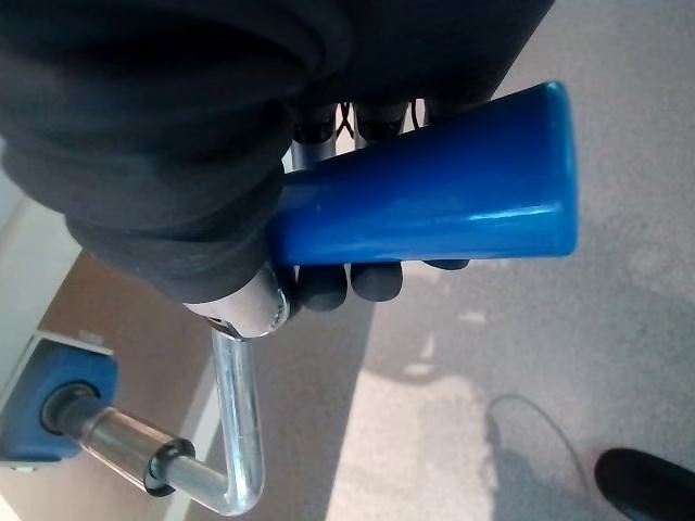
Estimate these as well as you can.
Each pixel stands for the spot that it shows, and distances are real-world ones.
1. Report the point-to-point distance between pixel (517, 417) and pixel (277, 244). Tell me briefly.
Roughly 44.8 cm in a straight line.
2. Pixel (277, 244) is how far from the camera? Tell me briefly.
It's about 10.6 cm away.
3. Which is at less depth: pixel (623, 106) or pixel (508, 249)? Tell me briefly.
Pixel (508, 249) is the nearer one.
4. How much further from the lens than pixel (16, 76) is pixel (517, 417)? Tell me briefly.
Around 38.4 cm deeper.
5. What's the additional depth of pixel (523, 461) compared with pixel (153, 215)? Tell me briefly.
Something like 34.5 cm.
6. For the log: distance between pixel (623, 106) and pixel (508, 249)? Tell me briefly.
Best guess: 69.7 cm.
